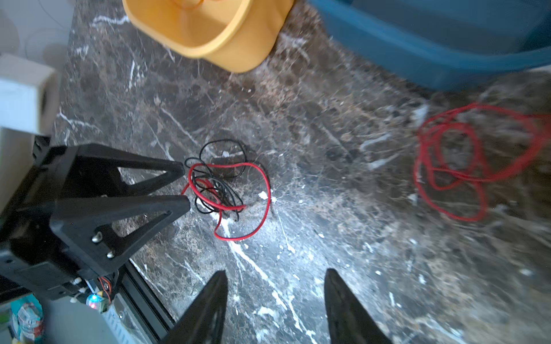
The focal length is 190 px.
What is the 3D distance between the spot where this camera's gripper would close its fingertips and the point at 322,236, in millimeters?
93

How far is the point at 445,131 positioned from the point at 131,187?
0.281 m

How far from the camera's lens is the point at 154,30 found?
17.0 centimetres

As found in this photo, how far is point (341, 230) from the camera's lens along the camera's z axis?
0.169 meters

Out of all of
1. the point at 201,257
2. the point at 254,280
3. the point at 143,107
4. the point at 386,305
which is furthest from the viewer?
the point at 143,107

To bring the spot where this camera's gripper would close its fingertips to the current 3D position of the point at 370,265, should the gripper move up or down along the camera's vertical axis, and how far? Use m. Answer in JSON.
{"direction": "down", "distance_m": 0.024}

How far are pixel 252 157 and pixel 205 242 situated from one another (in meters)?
0.118

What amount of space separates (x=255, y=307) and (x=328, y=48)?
253 millimetres

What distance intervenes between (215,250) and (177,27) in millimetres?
247

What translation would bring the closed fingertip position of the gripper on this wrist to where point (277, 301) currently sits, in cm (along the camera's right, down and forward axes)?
(0.3, 7.6, 10.3)

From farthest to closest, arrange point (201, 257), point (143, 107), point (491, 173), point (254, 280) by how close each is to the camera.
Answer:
1. point (143, 107)
2. point (201, 257)
3. point (254, 280)
4. point (491, 173)

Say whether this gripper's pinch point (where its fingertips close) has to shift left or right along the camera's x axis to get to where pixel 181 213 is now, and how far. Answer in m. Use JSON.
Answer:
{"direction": "left", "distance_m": 0.083}

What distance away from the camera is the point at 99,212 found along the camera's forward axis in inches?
5.05

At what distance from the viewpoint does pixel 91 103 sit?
0.342m

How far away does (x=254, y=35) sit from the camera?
0.155 metres

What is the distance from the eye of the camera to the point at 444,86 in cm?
12.1

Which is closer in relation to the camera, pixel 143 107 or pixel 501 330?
pixel 501 330

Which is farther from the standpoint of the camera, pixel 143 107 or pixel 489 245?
pixel 143 107

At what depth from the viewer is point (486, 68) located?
0.079 meters

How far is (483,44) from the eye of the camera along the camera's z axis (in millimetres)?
125

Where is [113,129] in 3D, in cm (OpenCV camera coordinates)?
(-26.6, -6.3, 31.5)

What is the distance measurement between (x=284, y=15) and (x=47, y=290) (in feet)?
0.885

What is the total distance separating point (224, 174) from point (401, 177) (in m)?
0.172

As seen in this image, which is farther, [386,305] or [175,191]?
[175,191]

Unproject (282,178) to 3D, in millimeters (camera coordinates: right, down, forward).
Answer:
(7, 8, 192)

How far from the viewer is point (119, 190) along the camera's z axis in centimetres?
18.7

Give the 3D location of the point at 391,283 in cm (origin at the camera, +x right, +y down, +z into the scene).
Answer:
(9.3, 8.5, 15.4)
